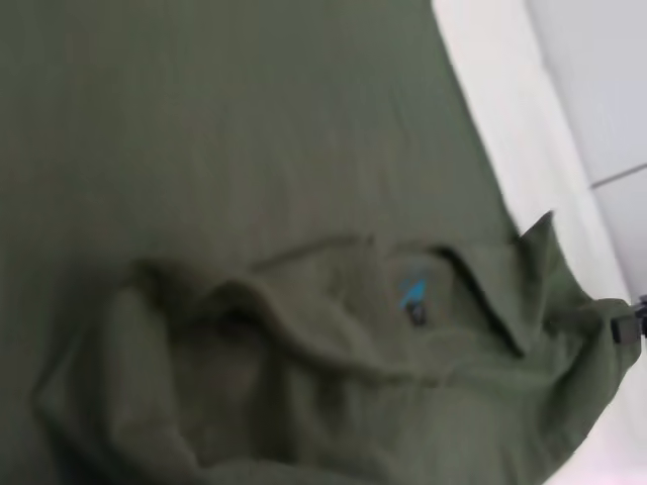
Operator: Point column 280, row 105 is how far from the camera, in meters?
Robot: 0.341 meters.
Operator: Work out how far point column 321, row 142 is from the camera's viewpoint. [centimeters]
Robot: 36.1 centimeters.
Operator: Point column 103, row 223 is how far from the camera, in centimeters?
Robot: 22.7 centimeters.
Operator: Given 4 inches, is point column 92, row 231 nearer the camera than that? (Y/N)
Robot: N.
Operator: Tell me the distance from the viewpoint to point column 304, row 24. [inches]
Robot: 15.4 inches.
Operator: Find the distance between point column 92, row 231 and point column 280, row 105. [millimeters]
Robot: 151 millimeters.
